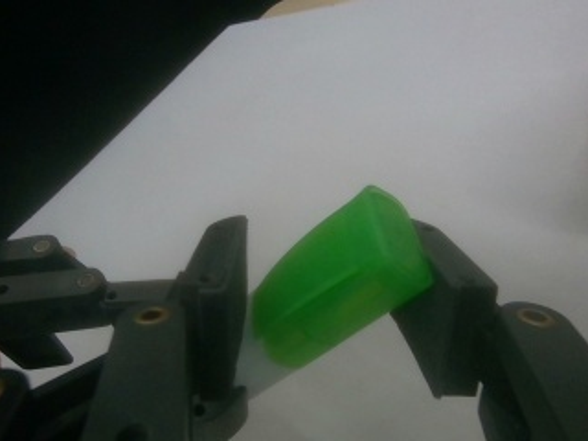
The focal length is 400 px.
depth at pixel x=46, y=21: 58.2 cm
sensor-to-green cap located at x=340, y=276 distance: 7.7 cm
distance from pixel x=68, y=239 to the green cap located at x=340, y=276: 35.7 cm
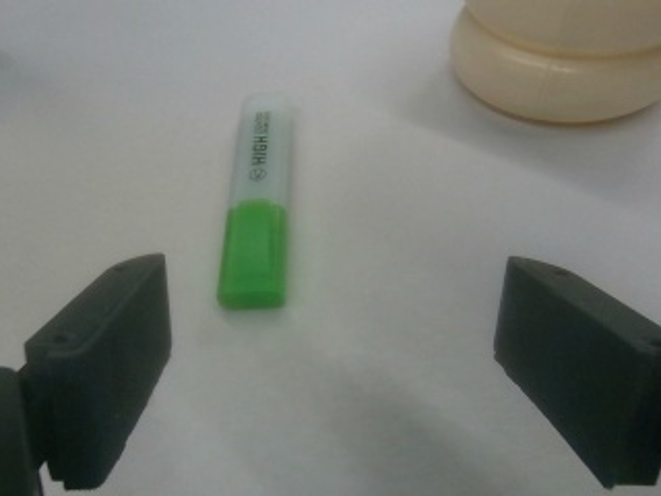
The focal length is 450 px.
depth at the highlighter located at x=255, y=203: 18.1 cm
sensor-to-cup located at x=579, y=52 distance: 18.7 cm
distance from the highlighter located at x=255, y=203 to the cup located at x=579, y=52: 14.3 cm
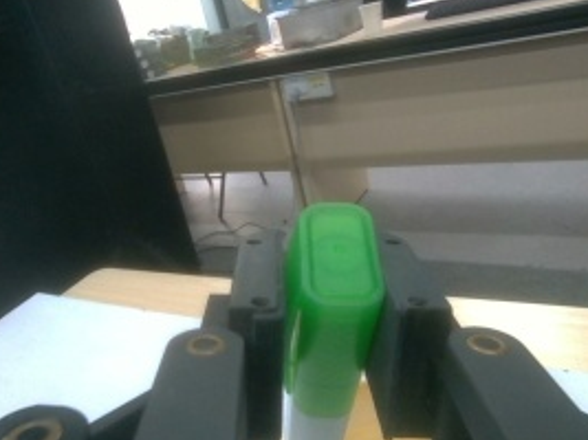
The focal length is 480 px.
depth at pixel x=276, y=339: 7.5 cm
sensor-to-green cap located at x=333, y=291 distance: 8.2 cm
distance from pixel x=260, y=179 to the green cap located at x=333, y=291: 255.9 cm
